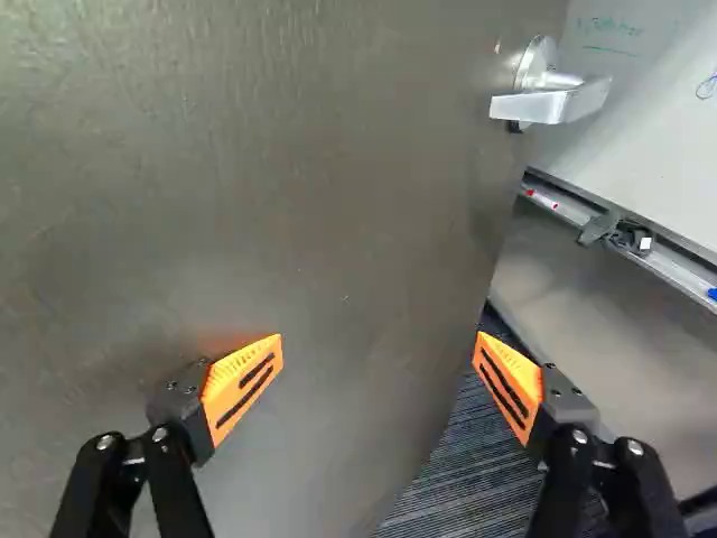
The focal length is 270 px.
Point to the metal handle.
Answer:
[555,101]

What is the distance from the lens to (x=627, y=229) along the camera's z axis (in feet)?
2.056

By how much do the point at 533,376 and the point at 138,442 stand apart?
0.179m

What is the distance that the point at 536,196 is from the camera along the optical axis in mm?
846

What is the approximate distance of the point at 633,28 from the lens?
54.2 centimetres

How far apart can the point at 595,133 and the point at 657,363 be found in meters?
0.649

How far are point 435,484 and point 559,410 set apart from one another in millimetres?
946

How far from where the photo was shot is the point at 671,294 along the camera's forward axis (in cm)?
66.7

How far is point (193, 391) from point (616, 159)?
0.932m

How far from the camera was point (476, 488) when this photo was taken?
826 mm

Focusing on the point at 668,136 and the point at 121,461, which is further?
the point at 668,136

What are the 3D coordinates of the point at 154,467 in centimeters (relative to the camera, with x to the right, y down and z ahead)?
(-7.4, 6.5, 9.1)

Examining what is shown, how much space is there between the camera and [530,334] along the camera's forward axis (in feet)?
3.901

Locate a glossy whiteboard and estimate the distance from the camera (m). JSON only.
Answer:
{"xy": [661, 101], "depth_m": 0.527}

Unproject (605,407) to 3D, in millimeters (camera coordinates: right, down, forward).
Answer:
(800, 430, 882)

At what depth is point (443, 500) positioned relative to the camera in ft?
2.644

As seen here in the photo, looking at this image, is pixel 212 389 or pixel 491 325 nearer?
pixel 212 389

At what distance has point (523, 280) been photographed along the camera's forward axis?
3.914ft

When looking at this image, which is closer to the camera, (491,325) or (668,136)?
(668,136)
